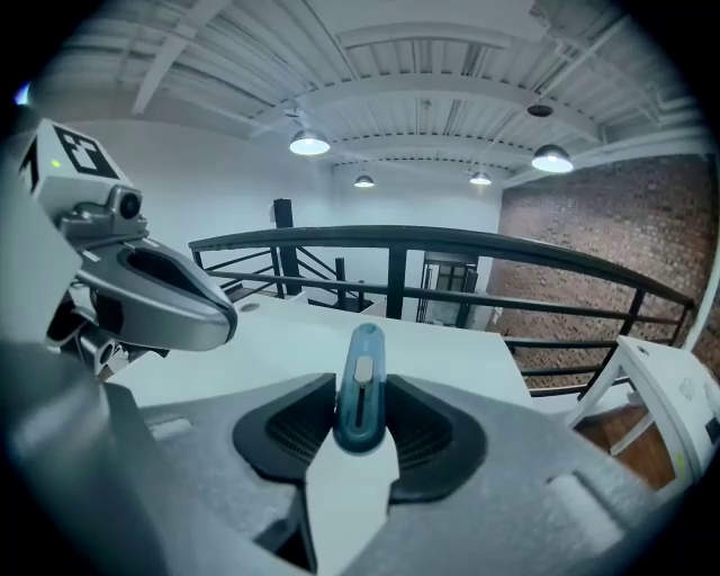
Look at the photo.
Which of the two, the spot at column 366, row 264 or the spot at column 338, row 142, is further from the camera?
the spot at column 366, row 264
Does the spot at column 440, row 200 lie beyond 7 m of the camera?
no
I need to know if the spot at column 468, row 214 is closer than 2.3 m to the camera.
no
